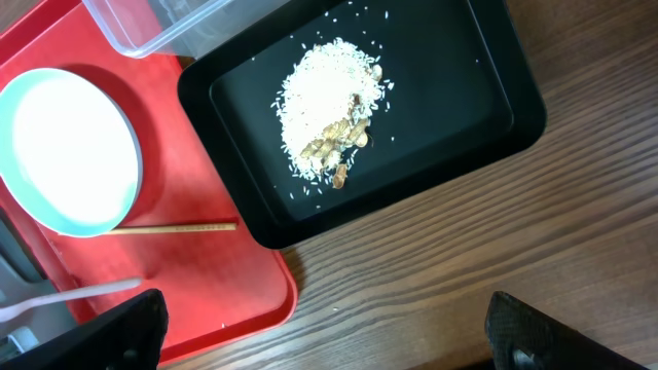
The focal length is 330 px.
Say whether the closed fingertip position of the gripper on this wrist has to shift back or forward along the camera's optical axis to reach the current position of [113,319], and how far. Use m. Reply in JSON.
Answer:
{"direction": "back", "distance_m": 0.022}

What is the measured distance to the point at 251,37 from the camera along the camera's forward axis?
29.0 centimetres

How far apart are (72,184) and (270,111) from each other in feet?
0.848

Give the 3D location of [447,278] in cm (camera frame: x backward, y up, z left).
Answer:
(-33.3, -9.4, -12.2)

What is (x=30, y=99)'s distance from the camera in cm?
36.5

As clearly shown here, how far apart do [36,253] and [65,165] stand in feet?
0.416

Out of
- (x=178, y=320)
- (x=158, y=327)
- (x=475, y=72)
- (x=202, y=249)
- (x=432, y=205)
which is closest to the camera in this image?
(x=158, y=327)

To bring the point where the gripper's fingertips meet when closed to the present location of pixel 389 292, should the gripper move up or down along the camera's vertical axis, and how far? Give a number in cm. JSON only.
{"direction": "down", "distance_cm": 7.8}

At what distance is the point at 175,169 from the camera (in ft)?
1.174

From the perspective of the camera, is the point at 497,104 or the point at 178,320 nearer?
the point at 497,104

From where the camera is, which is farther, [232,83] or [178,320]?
[178,320]

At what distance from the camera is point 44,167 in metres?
0.386

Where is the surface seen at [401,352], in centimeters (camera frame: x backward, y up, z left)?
(-36.2, -18.3, -8.3)

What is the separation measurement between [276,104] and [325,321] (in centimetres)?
23.9

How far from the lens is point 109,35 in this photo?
0.743 feet

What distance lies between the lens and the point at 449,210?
31.8 cm

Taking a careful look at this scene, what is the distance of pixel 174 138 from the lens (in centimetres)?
34.9

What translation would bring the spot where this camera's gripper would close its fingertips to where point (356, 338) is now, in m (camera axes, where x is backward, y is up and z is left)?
(-0.274, -0.136, -0.034)

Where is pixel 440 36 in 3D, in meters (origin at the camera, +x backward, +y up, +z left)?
(-0.283, 0.126, -0.098)

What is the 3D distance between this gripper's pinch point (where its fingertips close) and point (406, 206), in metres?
0.243

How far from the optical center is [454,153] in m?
0.303

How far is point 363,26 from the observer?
0.955ft

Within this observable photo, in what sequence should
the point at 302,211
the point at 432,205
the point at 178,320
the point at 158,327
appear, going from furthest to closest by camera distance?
the point at 178,320 > the point at 302,211 > the point at 432,205 > the point at 158,327

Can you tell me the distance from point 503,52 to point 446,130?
74mm

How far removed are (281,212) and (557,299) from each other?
28.4 centimetres

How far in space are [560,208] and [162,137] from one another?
395 mm

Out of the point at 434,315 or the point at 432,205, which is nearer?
the point at 432,205
